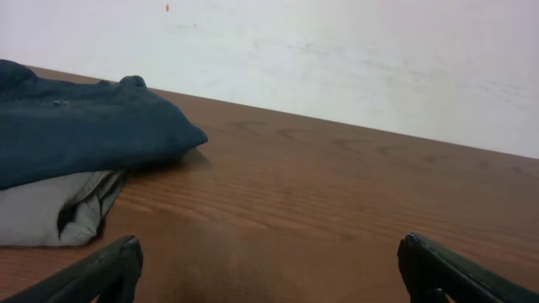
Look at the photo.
**So how far away from us is the fabric near (55,209) in this picture in centimetres?**
23

**From the jaws, how far left or right is the fabric near (55,209) in centimetres?**
left 19

